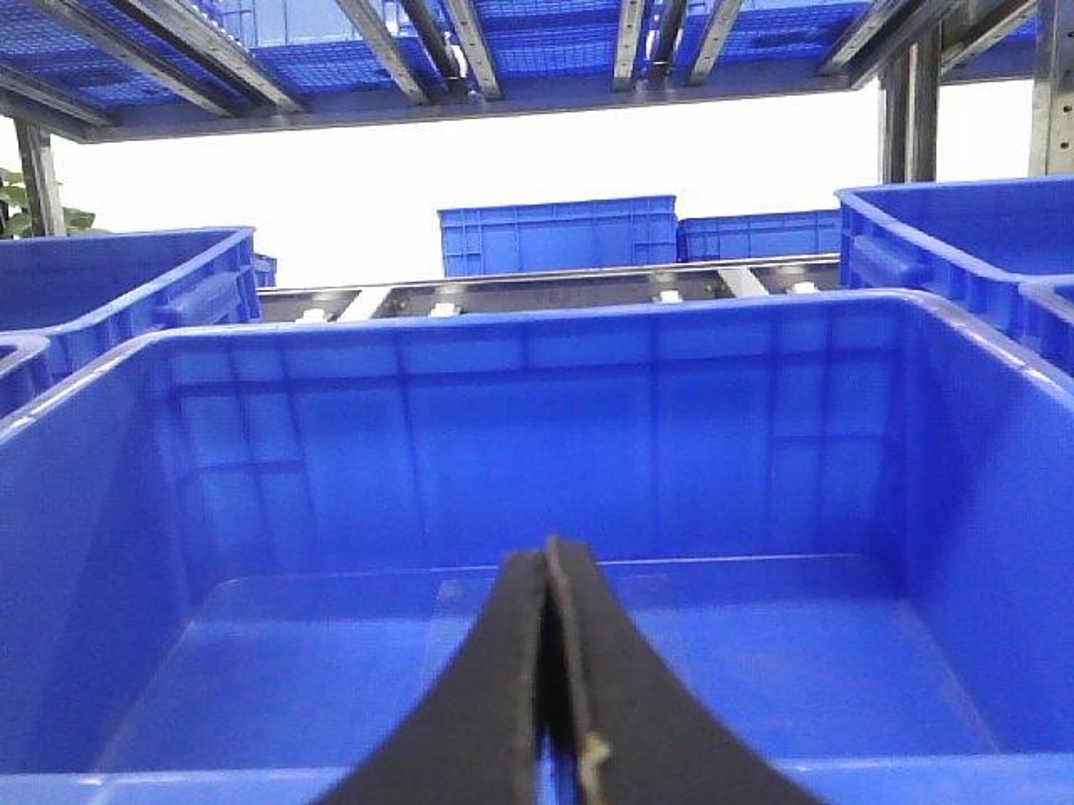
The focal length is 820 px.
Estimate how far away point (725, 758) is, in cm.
6.6
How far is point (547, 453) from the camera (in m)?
0.470
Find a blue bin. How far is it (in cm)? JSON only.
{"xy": [259, 520], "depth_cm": 49.4}
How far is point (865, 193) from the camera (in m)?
0.743
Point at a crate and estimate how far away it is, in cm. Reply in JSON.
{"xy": [606, 233], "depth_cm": 150.7}
